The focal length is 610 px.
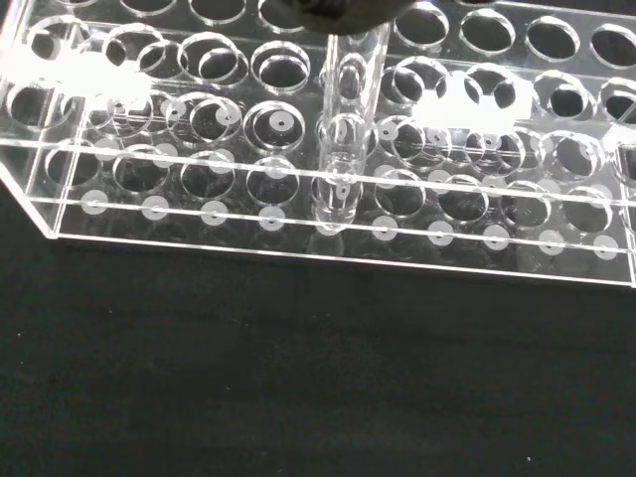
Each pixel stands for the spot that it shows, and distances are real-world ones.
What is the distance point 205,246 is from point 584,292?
0.160 m

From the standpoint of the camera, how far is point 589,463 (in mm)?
229

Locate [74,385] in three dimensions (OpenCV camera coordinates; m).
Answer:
(-0.090, 0.053, 0.224)

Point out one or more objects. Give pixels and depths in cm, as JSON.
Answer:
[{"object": "test tube", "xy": [347, 130], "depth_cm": 19.5}]

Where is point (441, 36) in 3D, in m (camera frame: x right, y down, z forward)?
(0.043, -0.073, 0.218)

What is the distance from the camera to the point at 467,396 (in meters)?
0.235

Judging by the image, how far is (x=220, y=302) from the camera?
241 mm

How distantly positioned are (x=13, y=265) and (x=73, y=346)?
0.042 meters

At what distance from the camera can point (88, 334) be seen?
231mm

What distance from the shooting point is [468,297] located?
0.827ft

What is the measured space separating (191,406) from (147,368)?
0.073 feet

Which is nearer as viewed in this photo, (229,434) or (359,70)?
(359,70)

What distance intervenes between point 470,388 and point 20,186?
7.07 inches

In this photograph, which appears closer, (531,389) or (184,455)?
(184,455)

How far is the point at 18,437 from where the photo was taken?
21.5 centimetres

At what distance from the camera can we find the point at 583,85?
0.216 metres

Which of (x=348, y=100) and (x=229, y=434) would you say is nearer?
(x=348, y=100)

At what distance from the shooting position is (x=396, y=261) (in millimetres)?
254
